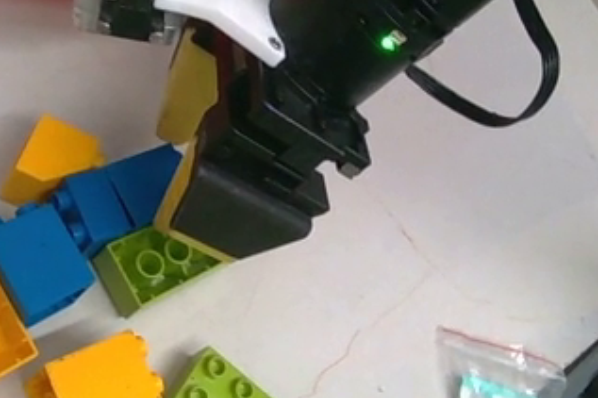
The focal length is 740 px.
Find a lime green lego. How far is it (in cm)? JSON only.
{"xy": [148, 263], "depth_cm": 33.5}
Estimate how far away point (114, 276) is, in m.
0.325
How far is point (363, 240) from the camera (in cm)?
43.4
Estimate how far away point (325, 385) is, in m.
0.373
